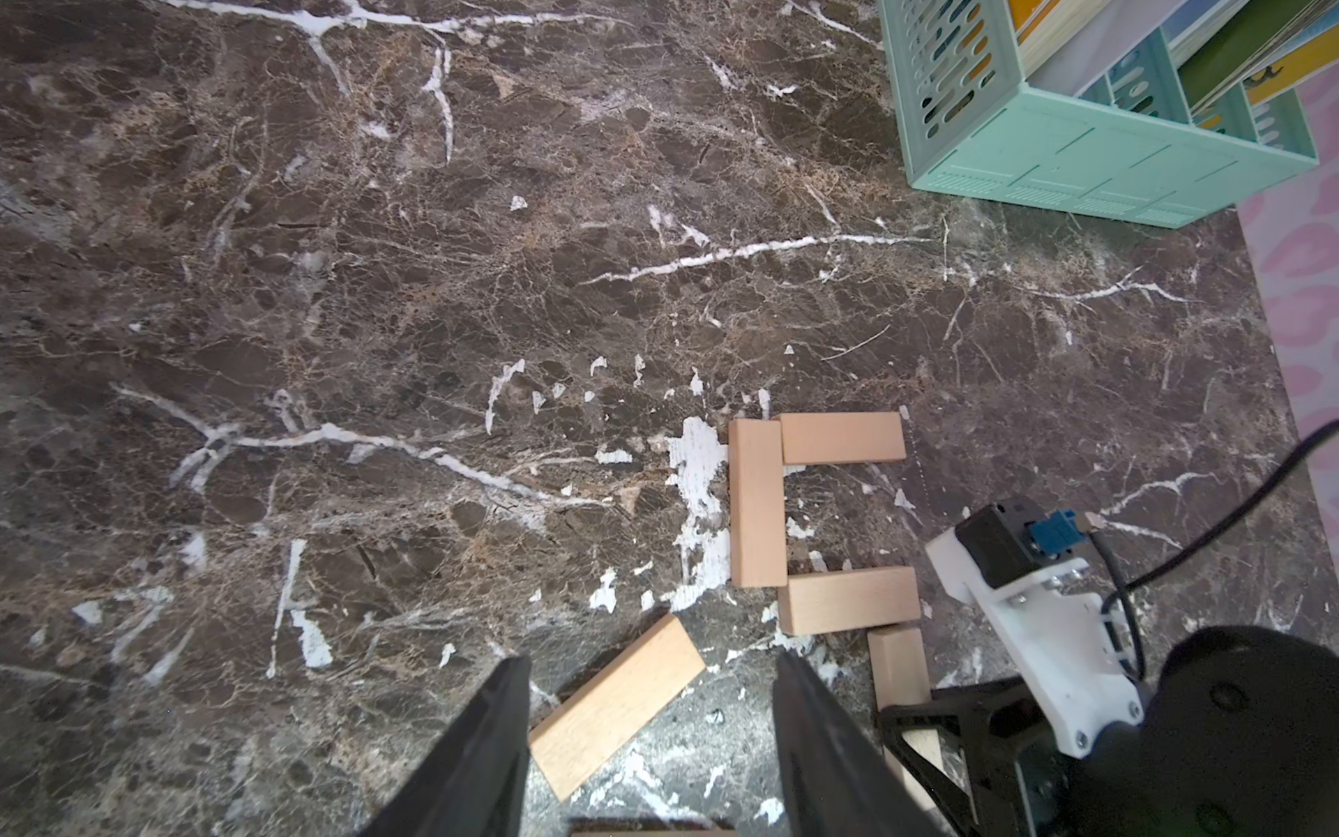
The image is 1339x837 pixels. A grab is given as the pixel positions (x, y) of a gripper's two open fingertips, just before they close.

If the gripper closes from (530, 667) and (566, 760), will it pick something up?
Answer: No

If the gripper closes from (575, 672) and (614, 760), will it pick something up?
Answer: Yes

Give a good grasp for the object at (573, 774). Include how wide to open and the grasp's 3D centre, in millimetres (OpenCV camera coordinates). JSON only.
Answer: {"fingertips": [[589, 649], [646, 743]], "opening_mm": 53, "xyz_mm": [-18, 133, 239]}

